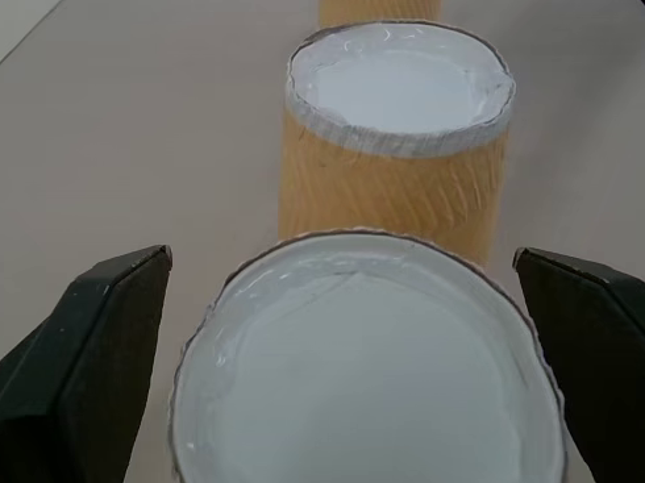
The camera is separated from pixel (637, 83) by 26.4 centimetres.
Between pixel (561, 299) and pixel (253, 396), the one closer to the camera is pixel (253, 396).
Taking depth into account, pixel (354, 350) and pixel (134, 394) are 3.5 centimetres apart.
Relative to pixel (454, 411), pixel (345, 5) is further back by 18.1 centimetres.
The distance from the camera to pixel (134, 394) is 7.9 centimetres.
